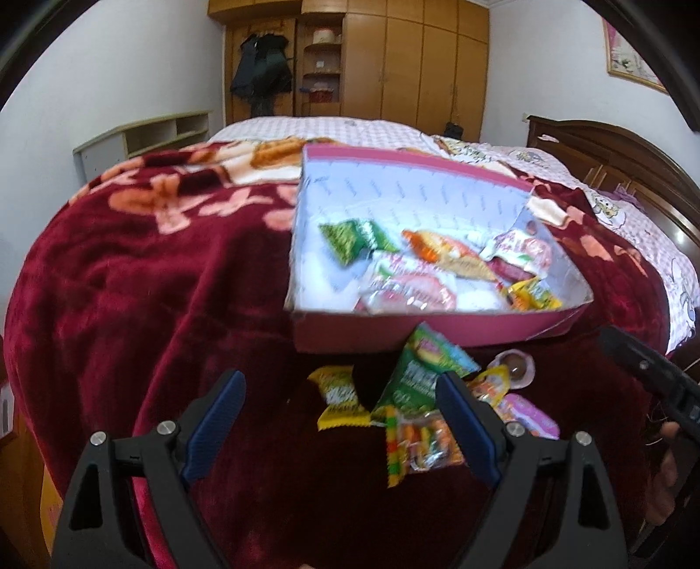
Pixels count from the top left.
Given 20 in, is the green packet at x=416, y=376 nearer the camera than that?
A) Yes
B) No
A
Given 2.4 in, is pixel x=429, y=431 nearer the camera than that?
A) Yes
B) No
B
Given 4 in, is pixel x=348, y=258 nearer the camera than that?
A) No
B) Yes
A
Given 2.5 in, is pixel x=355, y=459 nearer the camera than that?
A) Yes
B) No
B
